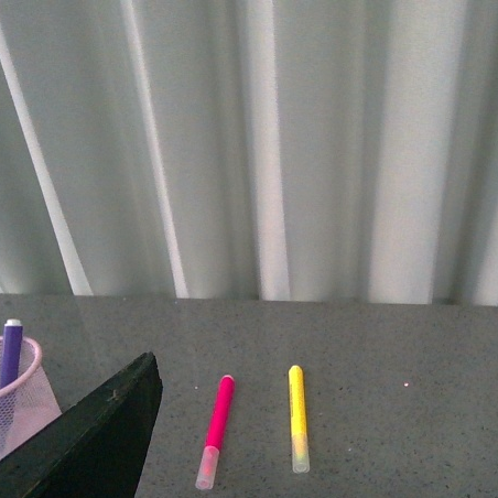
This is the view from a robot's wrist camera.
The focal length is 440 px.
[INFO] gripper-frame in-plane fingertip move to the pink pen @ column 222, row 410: 0.087 m left and 0.286 m down
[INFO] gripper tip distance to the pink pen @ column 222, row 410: 0.387 m
